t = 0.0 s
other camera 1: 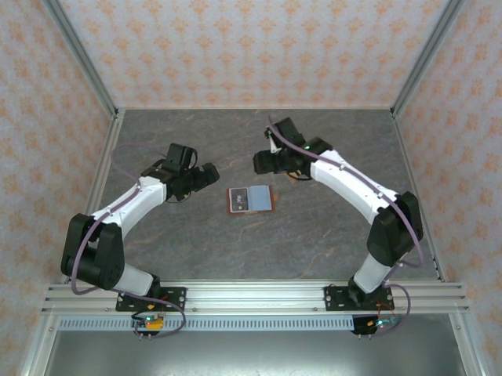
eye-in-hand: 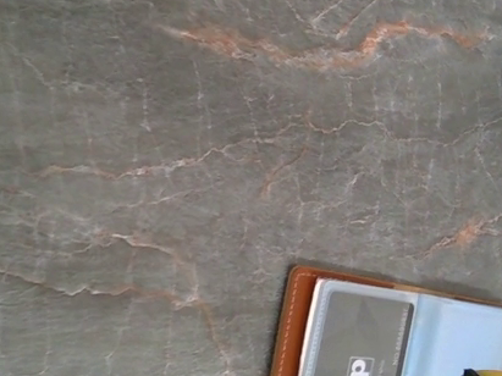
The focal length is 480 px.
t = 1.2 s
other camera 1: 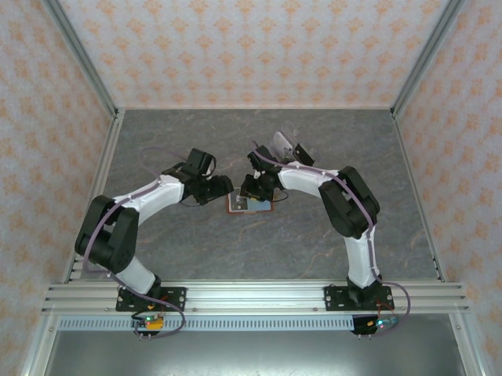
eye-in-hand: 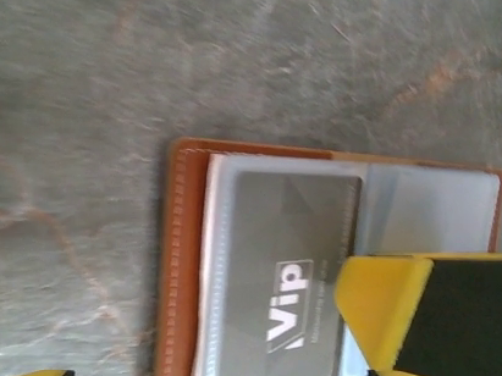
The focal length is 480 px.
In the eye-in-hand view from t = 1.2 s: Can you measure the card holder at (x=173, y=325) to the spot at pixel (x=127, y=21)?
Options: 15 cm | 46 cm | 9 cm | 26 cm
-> 9 cm
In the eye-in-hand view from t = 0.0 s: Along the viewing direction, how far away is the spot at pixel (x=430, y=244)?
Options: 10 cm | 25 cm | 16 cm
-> 25 cm
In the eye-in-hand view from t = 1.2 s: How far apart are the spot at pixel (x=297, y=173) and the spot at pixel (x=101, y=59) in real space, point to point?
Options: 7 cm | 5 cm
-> 7 cm
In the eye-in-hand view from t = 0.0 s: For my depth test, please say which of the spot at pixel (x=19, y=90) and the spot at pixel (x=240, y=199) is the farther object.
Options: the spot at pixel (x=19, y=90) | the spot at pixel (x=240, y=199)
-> the spot at pixel (x=240, y=199)
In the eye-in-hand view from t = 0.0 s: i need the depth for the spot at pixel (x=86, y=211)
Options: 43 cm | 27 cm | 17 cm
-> 17 cm
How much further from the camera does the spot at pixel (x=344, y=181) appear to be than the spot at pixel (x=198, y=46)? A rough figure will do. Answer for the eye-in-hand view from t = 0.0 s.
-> 3 cm
